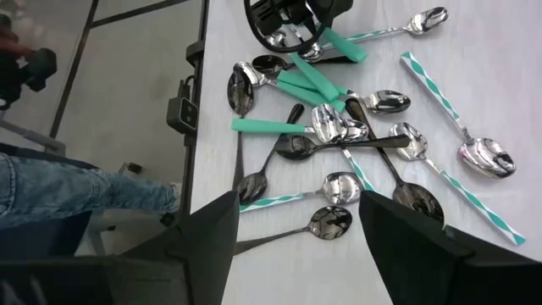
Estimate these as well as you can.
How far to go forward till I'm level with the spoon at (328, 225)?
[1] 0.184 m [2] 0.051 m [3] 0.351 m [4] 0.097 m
[1] 0.184 m
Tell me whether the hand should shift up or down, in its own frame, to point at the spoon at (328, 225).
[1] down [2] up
[1] down
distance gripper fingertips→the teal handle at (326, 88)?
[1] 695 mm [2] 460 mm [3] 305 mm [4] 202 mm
[3] 305 mm
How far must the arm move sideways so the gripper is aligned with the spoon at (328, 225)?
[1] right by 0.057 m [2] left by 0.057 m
[1] right by 0.057 m
